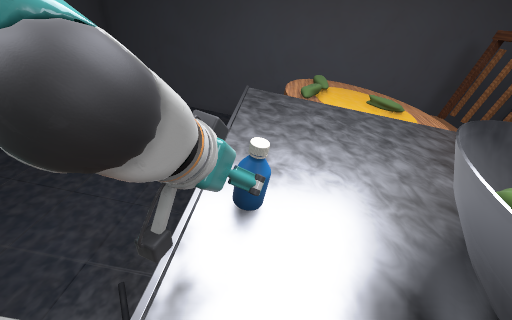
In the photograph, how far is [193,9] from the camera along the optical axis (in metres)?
1.910

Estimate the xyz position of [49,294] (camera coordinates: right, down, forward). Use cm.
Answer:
(-82.5, 53.7, 84.2)

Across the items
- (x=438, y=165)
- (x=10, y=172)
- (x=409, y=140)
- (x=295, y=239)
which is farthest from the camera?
(x=10, y=172)

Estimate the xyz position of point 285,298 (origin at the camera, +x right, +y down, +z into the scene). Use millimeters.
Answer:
(39, 183, 279)

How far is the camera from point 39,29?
3.09 inches

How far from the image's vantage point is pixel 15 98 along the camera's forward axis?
0.073m

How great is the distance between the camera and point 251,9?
1.865m

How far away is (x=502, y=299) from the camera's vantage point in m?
0.214

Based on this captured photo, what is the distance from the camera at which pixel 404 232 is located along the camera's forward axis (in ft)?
1.351

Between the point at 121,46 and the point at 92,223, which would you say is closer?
the point at 121,46

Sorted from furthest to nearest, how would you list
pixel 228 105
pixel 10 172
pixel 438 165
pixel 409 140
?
pixel 228 105, pixel 10 172, pixel 409 140, pixel 438 165

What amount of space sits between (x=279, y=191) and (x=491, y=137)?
44.4 centimetres

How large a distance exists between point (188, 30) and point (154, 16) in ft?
1.073

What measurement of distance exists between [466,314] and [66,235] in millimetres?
1444

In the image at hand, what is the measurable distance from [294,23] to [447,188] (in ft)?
6.110

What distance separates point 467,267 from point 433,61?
7.545ft

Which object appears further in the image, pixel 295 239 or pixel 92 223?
pixel 92 223

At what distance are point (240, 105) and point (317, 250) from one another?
1.870 ft

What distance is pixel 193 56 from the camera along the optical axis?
2.138m

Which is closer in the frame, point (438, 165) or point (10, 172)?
point (438, 165)

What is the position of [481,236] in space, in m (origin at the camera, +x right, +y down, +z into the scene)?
(0.240, 0.081, 0.225)

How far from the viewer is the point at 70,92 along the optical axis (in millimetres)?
78

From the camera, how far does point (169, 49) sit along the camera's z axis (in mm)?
2124
